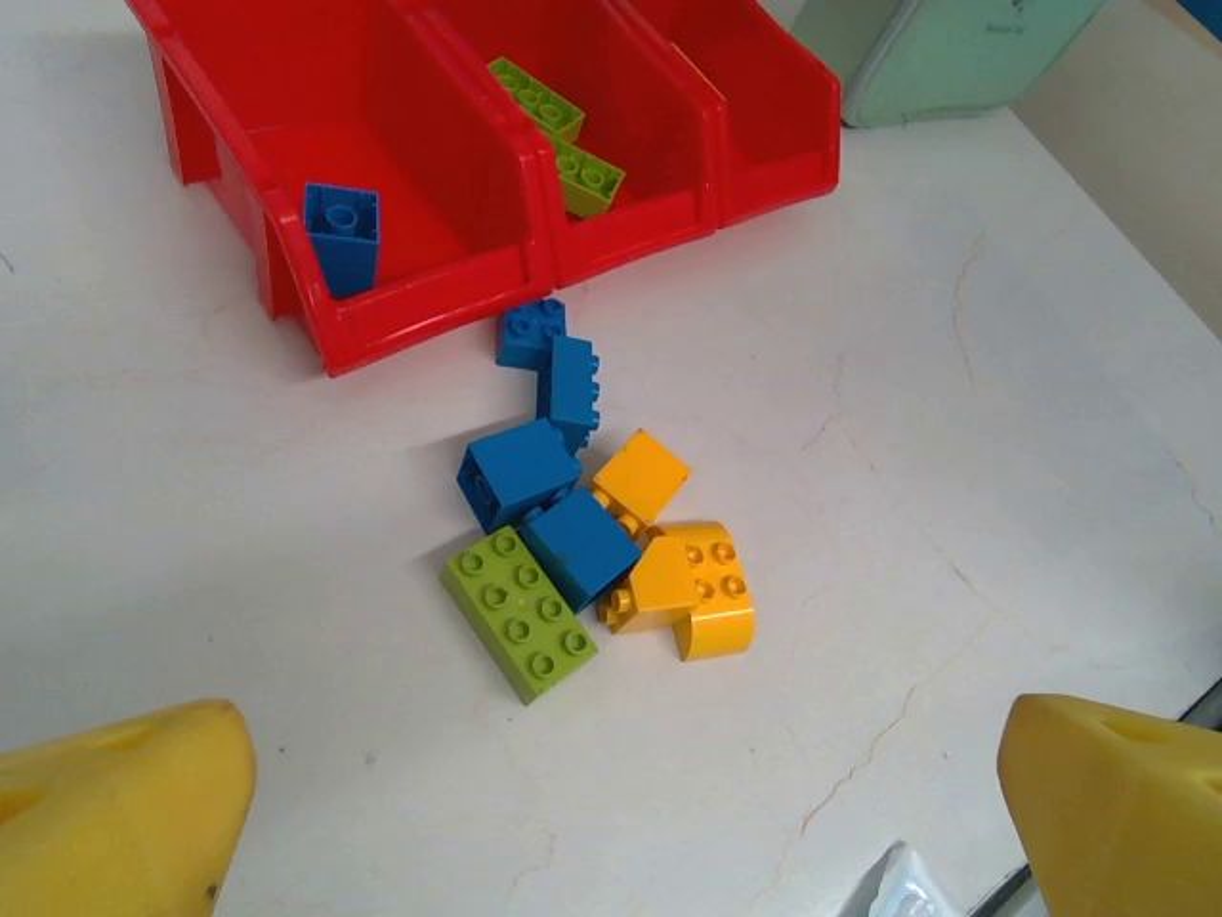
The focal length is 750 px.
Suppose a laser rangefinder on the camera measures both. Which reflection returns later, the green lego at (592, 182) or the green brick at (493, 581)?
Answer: The green lego
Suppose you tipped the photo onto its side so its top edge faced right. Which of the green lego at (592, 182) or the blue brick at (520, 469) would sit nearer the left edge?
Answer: The blue brick
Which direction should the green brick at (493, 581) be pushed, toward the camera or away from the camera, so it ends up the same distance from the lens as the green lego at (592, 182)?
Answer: Away from the camera
